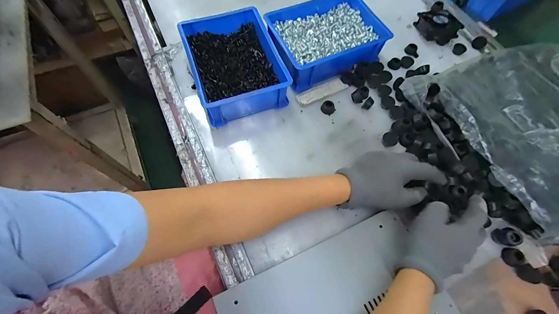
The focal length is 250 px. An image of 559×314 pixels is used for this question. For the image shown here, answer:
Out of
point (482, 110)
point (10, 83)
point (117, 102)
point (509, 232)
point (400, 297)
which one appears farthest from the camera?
point (117, 102)

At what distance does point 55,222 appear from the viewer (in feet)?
0.622

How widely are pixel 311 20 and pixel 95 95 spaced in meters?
1.108

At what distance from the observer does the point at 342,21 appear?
49.7 centimetres

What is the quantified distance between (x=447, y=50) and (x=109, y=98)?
1318mm

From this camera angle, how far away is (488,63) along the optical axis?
465 mm

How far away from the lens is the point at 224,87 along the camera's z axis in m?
0.433

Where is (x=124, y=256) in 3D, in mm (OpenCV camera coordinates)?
(-139, 89, 227)

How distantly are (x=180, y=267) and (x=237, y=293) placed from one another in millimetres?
189

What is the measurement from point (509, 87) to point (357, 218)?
33.4 centimetres

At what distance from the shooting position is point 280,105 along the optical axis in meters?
0.450

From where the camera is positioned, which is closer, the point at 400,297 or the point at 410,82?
the point at 400,297

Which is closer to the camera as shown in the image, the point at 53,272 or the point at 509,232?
the point at 53,272

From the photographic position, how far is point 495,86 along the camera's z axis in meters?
0.430

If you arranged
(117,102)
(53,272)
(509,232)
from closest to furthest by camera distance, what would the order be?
(53,272), (509,232), (117,102)

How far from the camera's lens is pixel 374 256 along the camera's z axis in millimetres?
338

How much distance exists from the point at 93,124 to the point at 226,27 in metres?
0.981

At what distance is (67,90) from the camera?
109.8 cm

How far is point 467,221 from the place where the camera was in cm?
30.8

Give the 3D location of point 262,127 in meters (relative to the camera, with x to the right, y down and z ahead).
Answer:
(-0.029, -0.050, 0.439)

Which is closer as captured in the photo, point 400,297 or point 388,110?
point 400,297

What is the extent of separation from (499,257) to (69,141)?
0.874 metres

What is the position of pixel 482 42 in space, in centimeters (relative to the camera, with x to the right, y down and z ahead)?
(40.7, -22.9, 50.7)
